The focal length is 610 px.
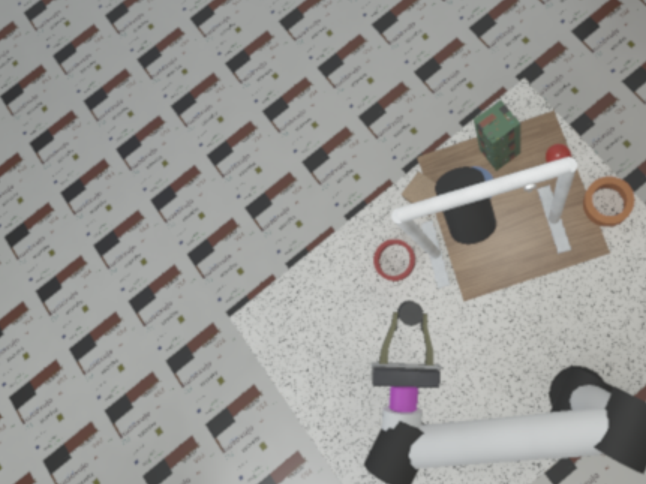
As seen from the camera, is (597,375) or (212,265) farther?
(212,265)

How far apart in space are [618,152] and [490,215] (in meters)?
1.197

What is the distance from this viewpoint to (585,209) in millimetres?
1302

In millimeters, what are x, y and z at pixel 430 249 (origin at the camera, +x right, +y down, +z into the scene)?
(231, 17, 1283)

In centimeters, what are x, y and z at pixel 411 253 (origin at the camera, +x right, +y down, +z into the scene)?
(20.9, 2.9, 141.6)

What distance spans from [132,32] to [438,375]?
6.956 feet

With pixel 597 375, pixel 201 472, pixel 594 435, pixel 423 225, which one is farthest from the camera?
pixel 201 472

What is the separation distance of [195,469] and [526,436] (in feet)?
4.941

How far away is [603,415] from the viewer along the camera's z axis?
966mm

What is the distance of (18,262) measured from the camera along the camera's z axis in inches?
102.26

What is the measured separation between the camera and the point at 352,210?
221.5 cm

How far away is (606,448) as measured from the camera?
0.939 meters

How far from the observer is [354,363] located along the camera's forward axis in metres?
1.442

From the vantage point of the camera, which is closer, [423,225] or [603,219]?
[603,219]

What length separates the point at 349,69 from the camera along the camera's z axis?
91.01 inches

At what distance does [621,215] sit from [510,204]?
0.836 ft

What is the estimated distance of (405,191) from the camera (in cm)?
141.1
